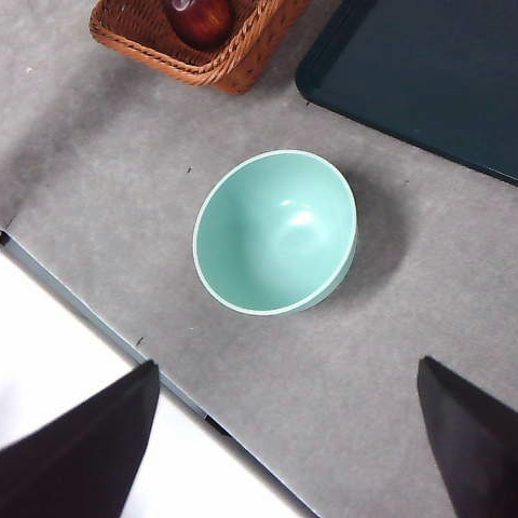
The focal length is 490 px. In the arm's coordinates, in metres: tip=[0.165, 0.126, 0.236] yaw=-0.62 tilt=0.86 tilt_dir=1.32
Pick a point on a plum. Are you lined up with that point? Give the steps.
Plum: pixel (201, 17)
Where the gripper would land if it went straight down: (420, 434)
Offset right in the image ≈ -0.149 m
Offset up in the image ≈ 0.357 m
Image right, in the arm's axes = (cos(yaw), sin(yaw)) = (cos(-0.62), sin(-0.62)) = (0.814, -0.581)
Image up, in the arm's axes = (-sin(yaw), cos(yaw)) = (0.581, 0.814)
Move = offset right * image right + offset up * image up = -0.149 * (0.814, -0.581) + 0.357 * (0.581, 0.814) = (0.086, 0.377) m
New position = tip + move = (0.165, 0.126) + (0.086, 0.377) = (0.251, 0.503) m
Length of the move = sqrt(0.086^2 + 0.377^2) = 0.387 m
Lined up (within 0.02 m)? 0.387 >= 0.02, so no
